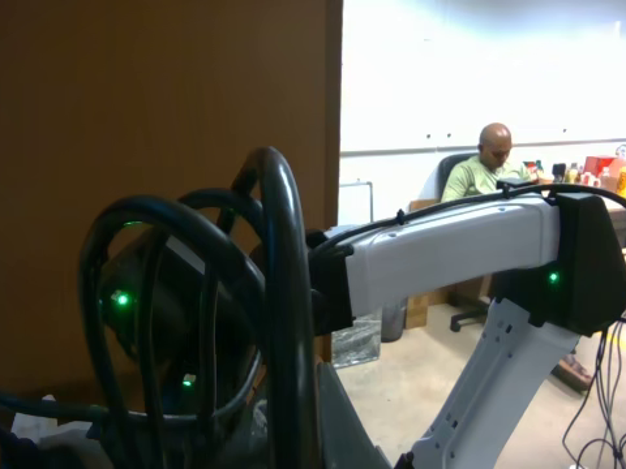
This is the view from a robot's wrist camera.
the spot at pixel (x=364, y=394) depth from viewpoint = 210.4 cm.
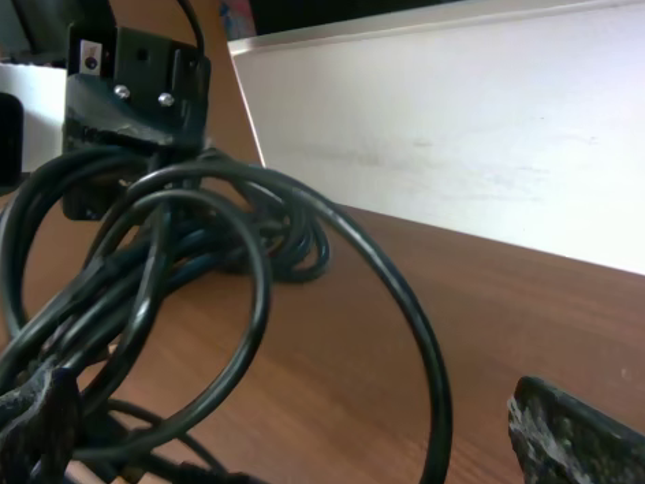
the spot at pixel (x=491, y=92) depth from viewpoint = 68.3 cm.
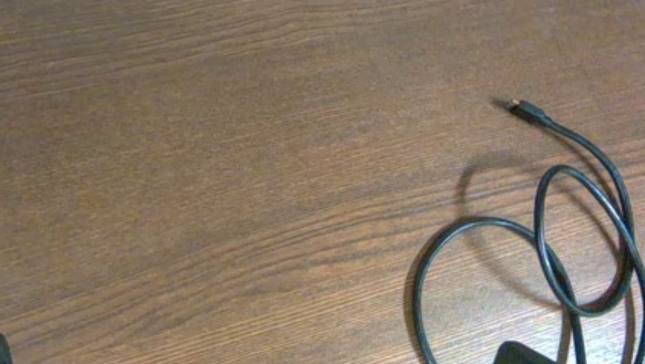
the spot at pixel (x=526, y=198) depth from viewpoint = 38.3 cm.
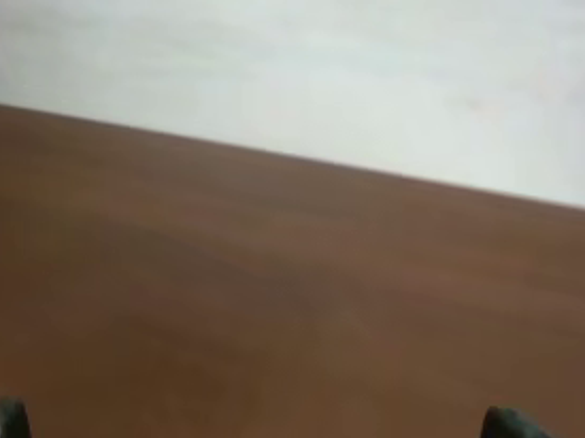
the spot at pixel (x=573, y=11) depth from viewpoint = 55.7 cm.
